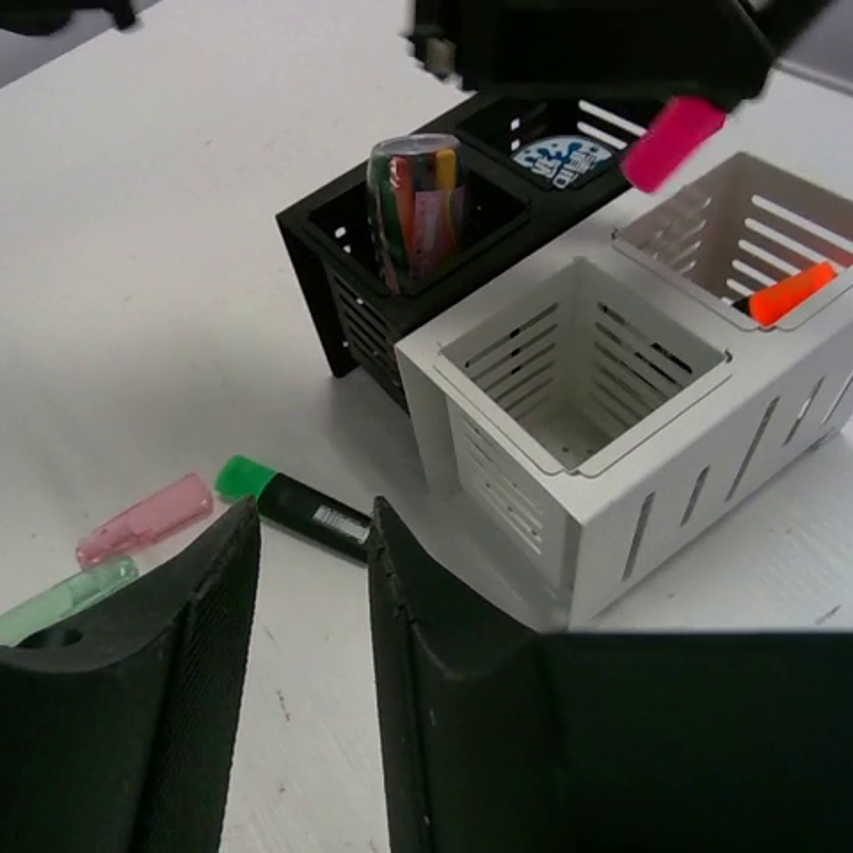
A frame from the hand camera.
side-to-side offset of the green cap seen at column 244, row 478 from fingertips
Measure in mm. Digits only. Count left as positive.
+51
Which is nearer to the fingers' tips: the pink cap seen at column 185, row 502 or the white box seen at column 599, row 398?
white box
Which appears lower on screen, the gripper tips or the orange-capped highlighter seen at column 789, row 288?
the gripper tips
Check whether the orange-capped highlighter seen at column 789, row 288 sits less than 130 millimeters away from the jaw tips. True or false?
false
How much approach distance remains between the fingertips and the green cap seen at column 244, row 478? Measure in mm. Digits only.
153
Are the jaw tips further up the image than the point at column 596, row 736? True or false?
true
